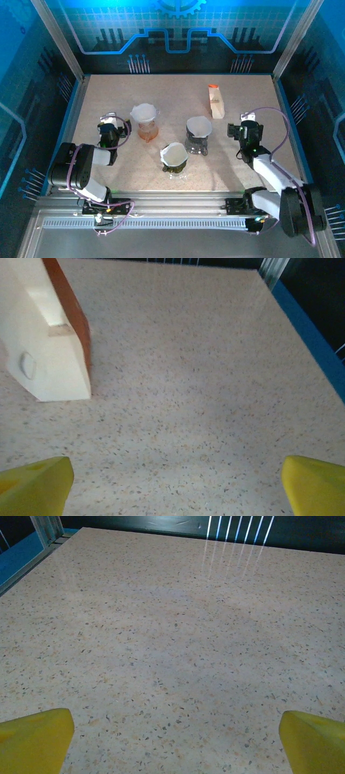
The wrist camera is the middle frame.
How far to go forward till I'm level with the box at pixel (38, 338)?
Approx. 18.1 cm.

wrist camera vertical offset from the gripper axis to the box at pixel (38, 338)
Moving 1.6 cm up aligns it.

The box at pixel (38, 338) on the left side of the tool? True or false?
true

